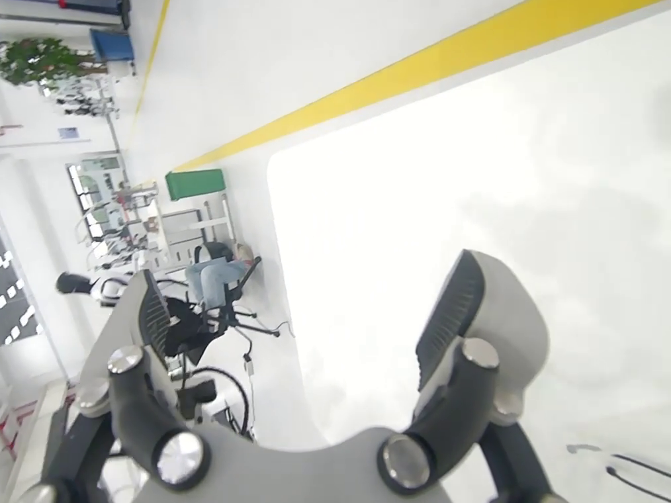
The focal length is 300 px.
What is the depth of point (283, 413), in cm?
295.2
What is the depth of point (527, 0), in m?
0.688
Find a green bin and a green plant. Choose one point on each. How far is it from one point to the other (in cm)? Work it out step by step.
Green bin: pixel (189, 184), depth ≈ 253.2 cm
Green plant: pixel (34, 60), depth ≈ 393.0 cm
Difference in the image plane ≈ 323.0 cm
Depth difference = 393.0 - 253.2 = 139.8 cm
Distance = √(difference in the image plane² + depth difference²) = √(323.0² + 139.8²) = 352.0 cm
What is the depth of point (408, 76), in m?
0.981
